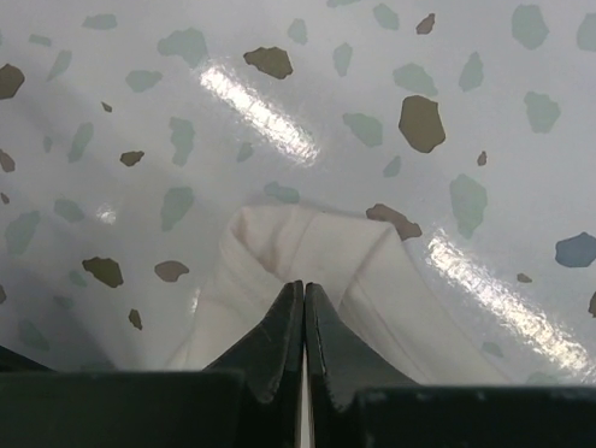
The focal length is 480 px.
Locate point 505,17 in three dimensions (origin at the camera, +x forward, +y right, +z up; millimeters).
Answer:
(166, 73, 73)

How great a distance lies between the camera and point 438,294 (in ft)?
0.56

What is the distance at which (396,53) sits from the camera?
0.17 m

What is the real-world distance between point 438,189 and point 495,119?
1.24 inches

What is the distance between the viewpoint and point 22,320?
20.3cm

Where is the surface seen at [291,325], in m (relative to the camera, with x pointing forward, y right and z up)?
(0.104, -0.001, -0.022)

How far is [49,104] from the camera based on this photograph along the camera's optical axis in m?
0.20

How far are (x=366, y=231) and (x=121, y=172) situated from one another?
10.2 cm

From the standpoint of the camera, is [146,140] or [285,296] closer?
[285,296]

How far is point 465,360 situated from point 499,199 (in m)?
0.06

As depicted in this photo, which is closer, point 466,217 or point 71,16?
point 466,217

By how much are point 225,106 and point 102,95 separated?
0.05 m

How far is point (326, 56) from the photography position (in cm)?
17.8

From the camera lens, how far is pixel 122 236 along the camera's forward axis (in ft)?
0.64

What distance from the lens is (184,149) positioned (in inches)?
7.42

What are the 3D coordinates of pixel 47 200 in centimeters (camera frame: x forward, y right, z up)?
(20.0, -10.5, 1.0)

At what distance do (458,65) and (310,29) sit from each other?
0.06 m

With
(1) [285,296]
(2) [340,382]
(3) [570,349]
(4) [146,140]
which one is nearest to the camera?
(2) [340,382]

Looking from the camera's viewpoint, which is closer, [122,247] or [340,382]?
[340,382]

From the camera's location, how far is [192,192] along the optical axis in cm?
18.8

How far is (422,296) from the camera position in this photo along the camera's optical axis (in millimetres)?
170

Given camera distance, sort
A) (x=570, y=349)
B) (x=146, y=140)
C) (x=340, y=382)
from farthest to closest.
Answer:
(x=146, y=140) → (x=570, y=349) → (x=340, y=382)

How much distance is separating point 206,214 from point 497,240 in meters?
0.11
